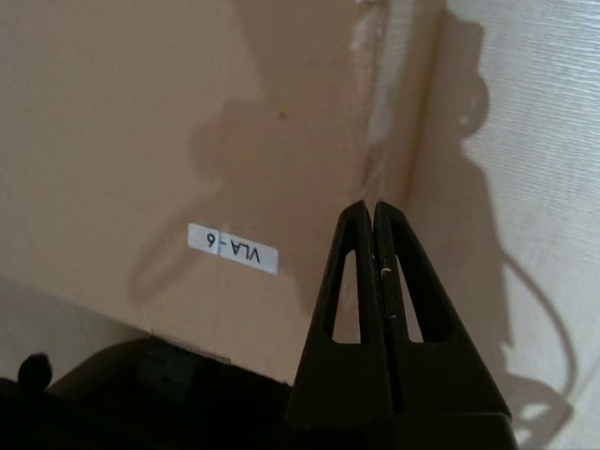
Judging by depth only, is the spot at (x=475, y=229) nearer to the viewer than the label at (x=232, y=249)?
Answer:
No
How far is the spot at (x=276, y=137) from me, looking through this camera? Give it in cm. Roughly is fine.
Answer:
Approximately 14 cm.
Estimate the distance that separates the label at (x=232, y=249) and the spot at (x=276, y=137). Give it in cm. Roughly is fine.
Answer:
About 5 cm apart.
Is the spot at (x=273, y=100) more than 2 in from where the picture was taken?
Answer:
Yes
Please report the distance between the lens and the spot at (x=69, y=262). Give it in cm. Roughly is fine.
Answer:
Close to 20 cm.
